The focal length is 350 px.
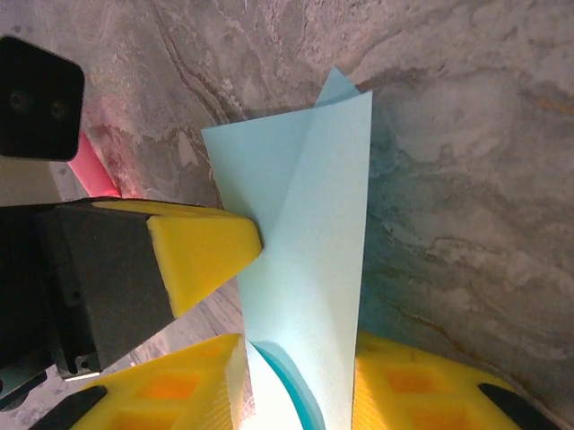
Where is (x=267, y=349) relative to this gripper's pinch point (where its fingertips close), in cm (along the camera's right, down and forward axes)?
(-1.0, 2.5, 6.2)

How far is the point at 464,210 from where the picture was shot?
0.229ft

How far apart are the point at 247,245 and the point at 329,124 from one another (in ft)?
0.194

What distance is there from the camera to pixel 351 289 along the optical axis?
10.0cm

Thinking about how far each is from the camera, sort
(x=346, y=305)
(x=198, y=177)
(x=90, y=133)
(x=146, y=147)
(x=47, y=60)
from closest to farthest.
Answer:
(x=346, y=305) < (x=47, y=60) < (x=198, y=177) < (x=146, y=147) < (x=90, y=133)

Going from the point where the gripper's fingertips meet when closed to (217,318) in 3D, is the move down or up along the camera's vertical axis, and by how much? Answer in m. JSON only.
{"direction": "down", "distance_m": 0.026}

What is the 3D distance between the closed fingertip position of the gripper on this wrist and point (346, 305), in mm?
21

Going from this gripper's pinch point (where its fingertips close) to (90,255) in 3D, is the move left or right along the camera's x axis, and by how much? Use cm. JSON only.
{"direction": "left", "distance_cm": 6.7}

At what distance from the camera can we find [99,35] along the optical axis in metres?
0.238

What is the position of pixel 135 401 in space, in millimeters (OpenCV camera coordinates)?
(-26, 32, 60)

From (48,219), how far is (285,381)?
110 mm

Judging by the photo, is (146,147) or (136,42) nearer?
(136,42)

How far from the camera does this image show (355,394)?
0.236 ft

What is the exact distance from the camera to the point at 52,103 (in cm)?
14.1

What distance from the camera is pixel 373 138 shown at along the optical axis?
0.082 metres

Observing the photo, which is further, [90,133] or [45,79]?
[90,133]

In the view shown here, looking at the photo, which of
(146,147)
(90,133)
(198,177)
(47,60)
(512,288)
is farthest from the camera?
(90,133)

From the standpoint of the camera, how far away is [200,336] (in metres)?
0.246

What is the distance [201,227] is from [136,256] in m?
0.023

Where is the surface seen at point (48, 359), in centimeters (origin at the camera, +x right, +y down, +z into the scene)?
(-8.9, 5.4, 12.8)

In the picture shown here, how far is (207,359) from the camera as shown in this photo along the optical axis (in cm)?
7.5

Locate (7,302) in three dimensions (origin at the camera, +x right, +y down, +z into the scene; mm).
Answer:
(-93, 29, 115)

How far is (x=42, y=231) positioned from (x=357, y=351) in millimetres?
115

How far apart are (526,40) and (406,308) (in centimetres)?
6.2

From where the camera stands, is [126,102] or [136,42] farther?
[126,102]

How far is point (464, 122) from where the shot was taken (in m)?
0.065
